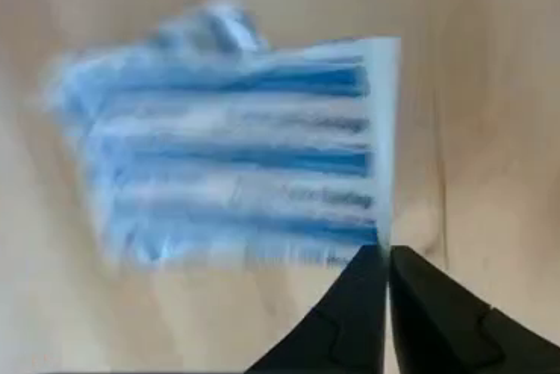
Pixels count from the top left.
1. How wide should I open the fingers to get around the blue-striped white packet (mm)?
Approximately 87 mm.
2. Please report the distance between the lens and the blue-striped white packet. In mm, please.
Approximately 125 mm.
